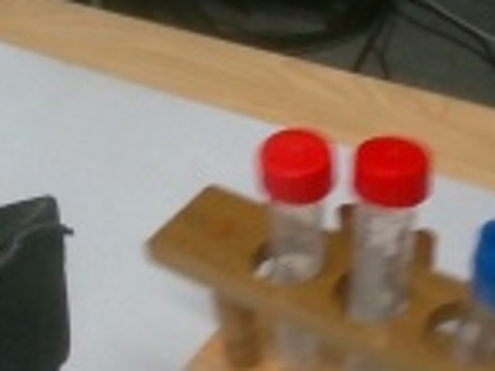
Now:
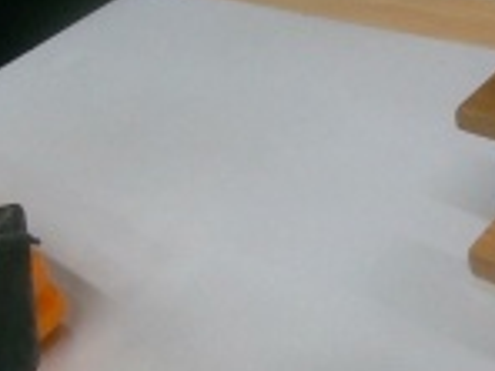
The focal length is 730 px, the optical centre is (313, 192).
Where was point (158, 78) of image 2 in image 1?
out of view
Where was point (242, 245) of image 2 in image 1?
out of view
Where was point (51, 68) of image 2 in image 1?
out of view
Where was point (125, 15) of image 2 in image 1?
out of view
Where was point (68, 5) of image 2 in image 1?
out of view
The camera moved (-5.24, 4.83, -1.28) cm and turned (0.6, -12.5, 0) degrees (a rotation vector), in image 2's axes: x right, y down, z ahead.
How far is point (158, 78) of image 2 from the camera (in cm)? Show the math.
In image 1: out of view, so can't triangulate
Estimated depth ~ 51.1 cm
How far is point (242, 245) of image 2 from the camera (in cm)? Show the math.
In image 1: out of view, so can't triangulate
Estimated depth ~ 35.5 cm
